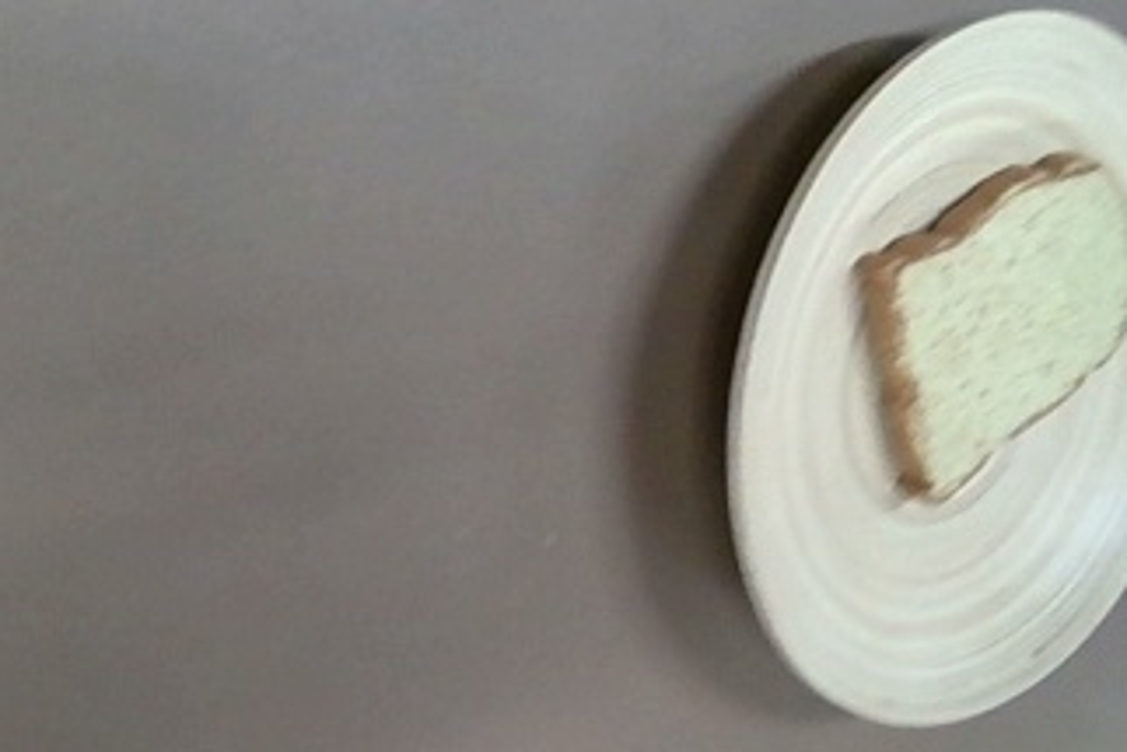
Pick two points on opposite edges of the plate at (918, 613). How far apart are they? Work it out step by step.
True size: about 29.4 cm
Edges: (857, 710), (1087, 20)
Size in pixels = sqrt((1087 - 857)^2 + (710 - 20)^2) = 727 px
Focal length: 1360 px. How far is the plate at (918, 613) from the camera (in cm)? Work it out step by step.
Depth = focal length * true size / size in pixels = 1360 * 29.4 / 727 = 55.0 cm
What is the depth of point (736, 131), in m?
0.514
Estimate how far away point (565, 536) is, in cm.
51.6
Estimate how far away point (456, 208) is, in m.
0.457
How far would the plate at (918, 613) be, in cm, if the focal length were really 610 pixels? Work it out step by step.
Depth = focal length * true size / size in pixels = 610 * 29.4 / 727 = 24.7 cm
